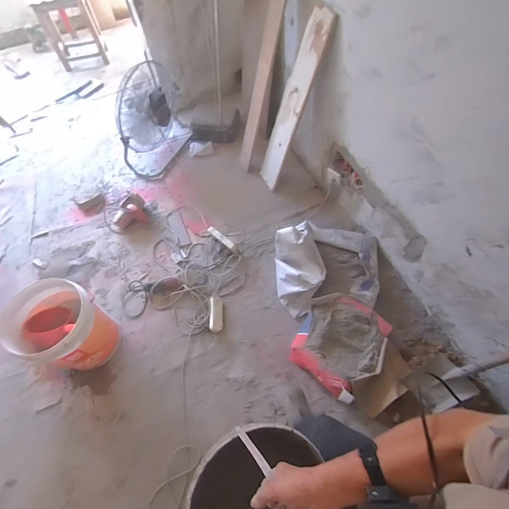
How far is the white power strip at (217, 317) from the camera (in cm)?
146.7
